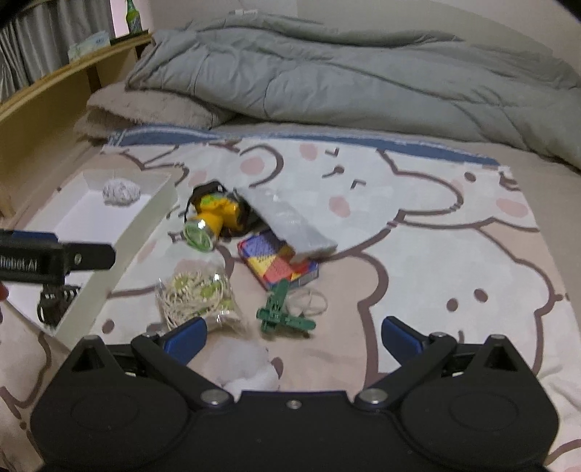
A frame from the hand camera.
* **farther object (the grey-white flat packet @ (286,221) | the surface at (241,48)):** The surface at (241,48)
* **farther object (the surface at (219,374) | the surface at (260,260)):** The surface at (260,260)
* **farther object (the surface at (313,334) | the surface at (304,78)):** The surface at (304,78)
* **farther object (the surface at (214,281) | the surface at (316,159)):** The surface at (316,159)
